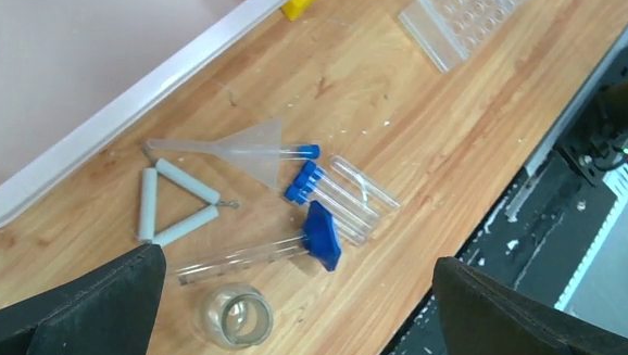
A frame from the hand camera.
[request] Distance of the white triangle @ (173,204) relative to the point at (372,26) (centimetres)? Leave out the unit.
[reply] 25.7
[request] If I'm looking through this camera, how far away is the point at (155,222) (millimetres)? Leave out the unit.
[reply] 352
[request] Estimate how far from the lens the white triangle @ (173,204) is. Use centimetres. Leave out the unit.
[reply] 36.0
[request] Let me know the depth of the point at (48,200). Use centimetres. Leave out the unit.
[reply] 32.7
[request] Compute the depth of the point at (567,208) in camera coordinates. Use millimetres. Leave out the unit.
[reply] 516
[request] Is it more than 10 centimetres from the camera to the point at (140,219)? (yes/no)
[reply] Yes
